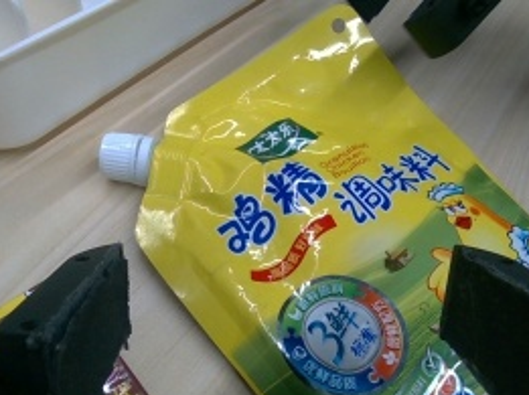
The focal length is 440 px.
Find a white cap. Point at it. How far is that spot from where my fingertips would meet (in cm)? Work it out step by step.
Where the fingertips would meet: at (284, 272), depth ≈ 11.4 cm
White cap: at (126, 148), depth ≈ 17.7 cm
Ahead = object depth − fingertip depth = 17.7 − 11.4 = 6.3 cm
Right of the fingertips ≈ -5.8 cm
Down from the fingertips ≈ -4.6 cm
Total distance = √(ahead² + right² + down²) = √(6.3² + (-5.8)² + (-4.6)²) = 9.7 cm
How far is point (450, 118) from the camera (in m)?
0.24
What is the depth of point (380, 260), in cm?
16.0
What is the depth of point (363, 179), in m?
0.18
